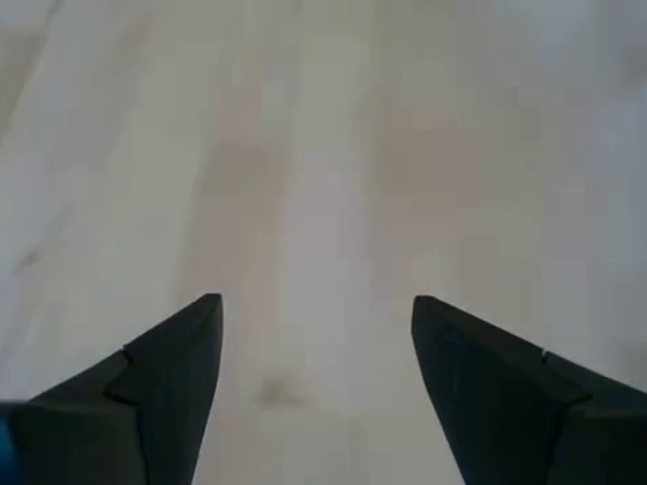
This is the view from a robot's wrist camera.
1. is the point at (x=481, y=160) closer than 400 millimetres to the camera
Yes.
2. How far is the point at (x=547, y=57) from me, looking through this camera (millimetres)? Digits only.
326
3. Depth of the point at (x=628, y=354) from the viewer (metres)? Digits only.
0.254
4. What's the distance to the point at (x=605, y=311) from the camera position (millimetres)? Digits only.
260
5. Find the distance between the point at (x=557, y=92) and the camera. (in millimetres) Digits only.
316
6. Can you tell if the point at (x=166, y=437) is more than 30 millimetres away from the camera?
Yes.
